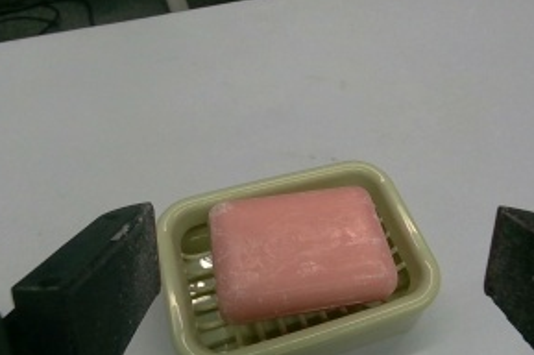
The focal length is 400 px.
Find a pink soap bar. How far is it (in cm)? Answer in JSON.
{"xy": [303, 261], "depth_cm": 16.6}
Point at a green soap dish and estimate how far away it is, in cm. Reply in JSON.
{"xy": [231, 354], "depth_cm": 15.9}
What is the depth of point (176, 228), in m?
0.19
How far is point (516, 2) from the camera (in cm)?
36.1
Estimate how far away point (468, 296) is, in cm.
21.0
